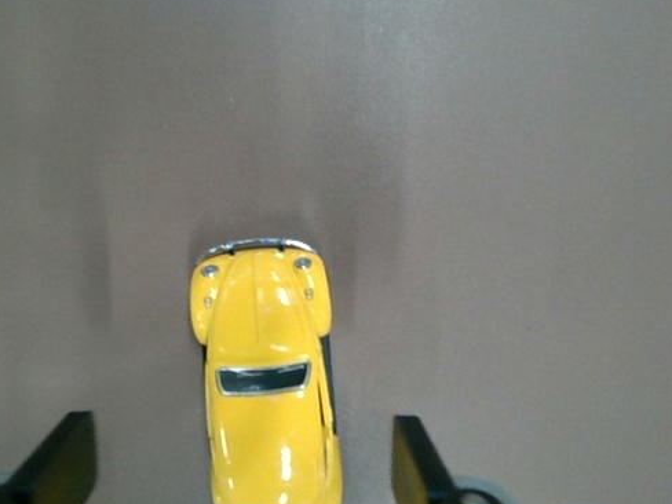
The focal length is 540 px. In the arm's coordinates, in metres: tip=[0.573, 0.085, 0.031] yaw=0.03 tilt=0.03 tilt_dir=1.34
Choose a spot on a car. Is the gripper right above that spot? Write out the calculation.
Car: at (260, 309)
Spot straight below the gripper: (249, 428)
Offset right in the picture ≈ 0.004 m
Offset up in the picture ≈ 0.036 m
Picture right, in the arm's axes = (cos(yaw), sin(yaw)) = (cos(0.03), sin(0.03)) = (1.000, 0.030)
Picture up, in the arm's axes = (-sin(yaw), cos(yaw)) = (-0.030, 1.000)
Move = offset right × picture right + offset up × picture up = 0.004 × (1.000, 0.030) + 0.036 × (-0.030, 1.000) = (0.003, 0.036) m
Goal = tip + move = (0.573, 0.085) + (0.003, 0.036) = (0.576, 0.121) m
Distance to move = √(0.003² + 0.036²) = 0.036 m
Lined up (within 0.02 m)? 0.036 ≥ 0.02, so no
